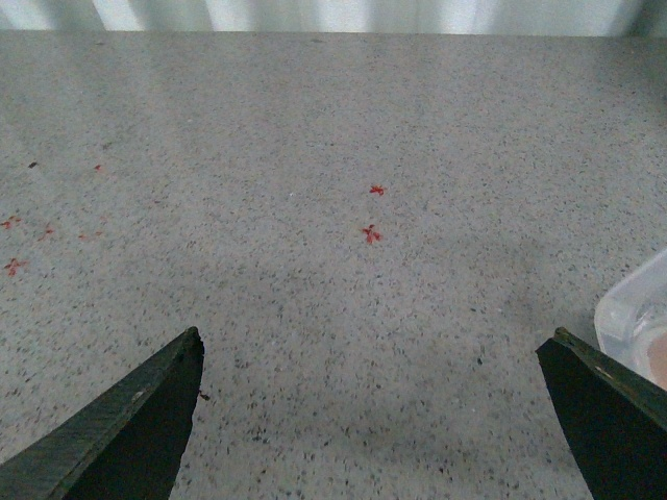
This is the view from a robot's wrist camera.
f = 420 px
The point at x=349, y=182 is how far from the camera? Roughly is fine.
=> Roughly 0.33 metres from the viewpoint.
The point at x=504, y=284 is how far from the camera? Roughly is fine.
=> Roughly 0.26 metres from the viewpoint.
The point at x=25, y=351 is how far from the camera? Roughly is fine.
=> Roughly 0.24 metres from the viewpoint.
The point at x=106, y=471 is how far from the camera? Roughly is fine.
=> Roughly 0.06 metres from the viewpoint.
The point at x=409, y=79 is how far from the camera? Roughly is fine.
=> Roughly 0.44 metres from the viewpoint.
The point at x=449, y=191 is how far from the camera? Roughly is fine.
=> Roughly 0.32 metres from the viewpoint.
